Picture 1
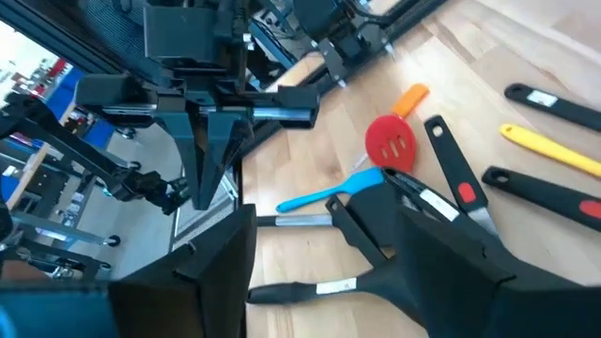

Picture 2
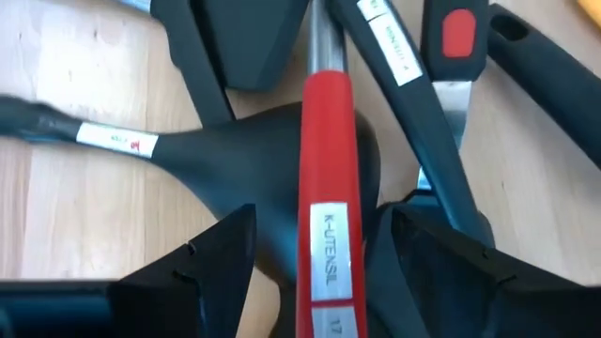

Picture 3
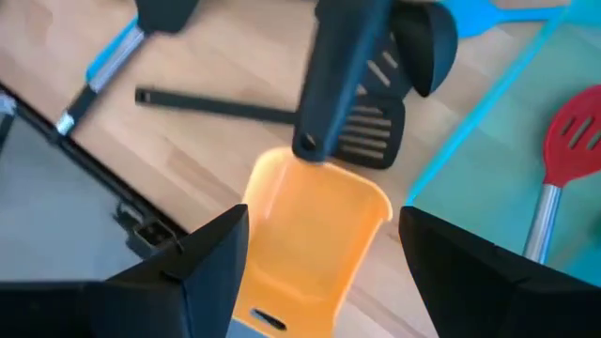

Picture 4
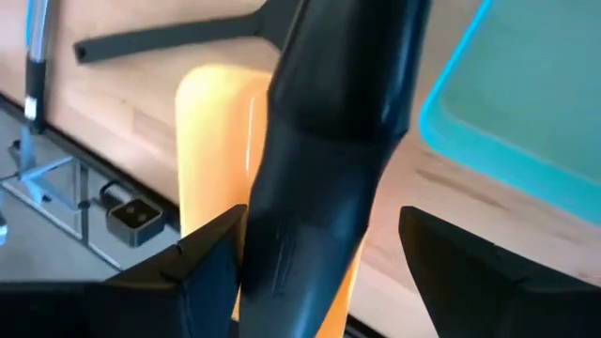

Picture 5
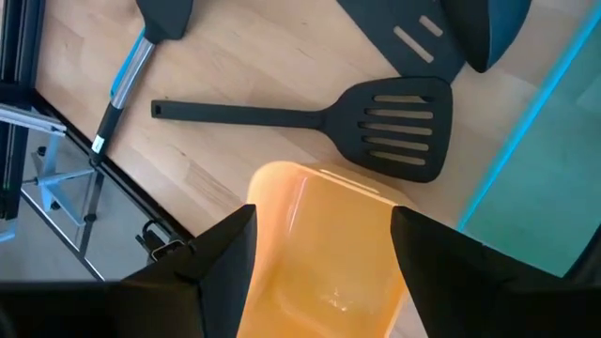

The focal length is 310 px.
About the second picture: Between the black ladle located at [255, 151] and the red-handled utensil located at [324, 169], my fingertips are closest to the red-handled utensil.
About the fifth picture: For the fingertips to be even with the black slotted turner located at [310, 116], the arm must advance 196 millimetres.
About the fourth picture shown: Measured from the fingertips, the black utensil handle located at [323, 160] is 37 millimetres away.
